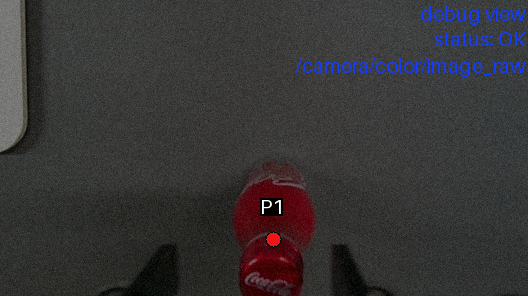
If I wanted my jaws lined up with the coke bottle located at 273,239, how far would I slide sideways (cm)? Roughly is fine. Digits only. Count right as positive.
1
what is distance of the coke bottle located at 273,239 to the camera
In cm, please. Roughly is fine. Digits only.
16
